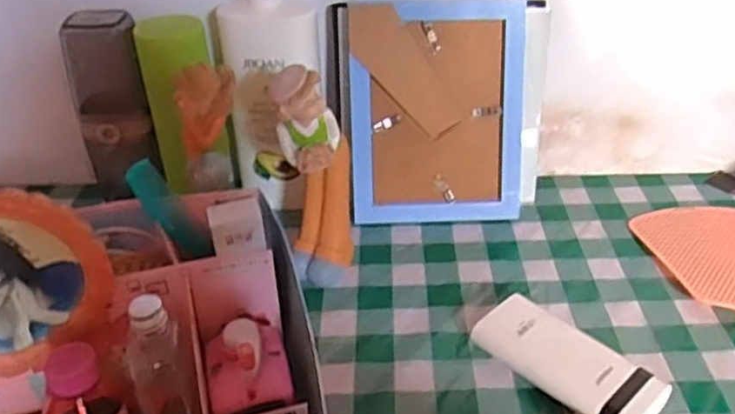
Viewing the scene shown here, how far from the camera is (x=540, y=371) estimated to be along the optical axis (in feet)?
1.683

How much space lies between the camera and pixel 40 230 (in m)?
0.444

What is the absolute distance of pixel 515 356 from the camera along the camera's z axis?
52.7cm

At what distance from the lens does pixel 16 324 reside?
465 millimetres

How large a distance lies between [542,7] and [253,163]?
31.7 cm

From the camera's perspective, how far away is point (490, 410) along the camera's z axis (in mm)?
506

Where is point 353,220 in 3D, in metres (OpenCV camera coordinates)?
(-0.013, 0.013, 0.683)

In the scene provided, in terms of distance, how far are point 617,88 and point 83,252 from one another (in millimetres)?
524

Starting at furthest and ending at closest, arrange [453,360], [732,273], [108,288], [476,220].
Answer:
[476,220] > [732,273] > [453,360] > [108,288]

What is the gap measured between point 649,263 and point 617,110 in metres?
0.176

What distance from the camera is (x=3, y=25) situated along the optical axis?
687mm

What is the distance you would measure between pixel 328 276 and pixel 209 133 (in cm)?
16.3

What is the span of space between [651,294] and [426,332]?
20.5 centimetres

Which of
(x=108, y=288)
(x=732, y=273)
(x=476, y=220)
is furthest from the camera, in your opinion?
(x=476, y=220)

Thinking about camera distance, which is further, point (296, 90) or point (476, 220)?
point (476, 220)

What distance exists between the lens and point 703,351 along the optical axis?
54.1 centimetres

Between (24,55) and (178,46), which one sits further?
(24,55)

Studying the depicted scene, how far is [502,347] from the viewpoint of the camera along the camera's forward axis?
0.535 meters

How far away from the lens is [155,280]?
49.2 centimetres

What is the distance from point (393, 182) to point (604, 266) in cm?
21.6

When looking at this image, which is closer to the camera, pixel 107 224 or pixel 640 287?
pixel 107 224

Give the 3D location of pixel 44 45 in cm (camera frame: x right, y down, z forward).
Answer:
(-32.1, -16.2, 69.9)

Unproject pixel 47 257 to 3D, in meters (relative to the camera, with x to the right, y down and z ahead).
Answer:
(-0.202, 0.032, 0.451)
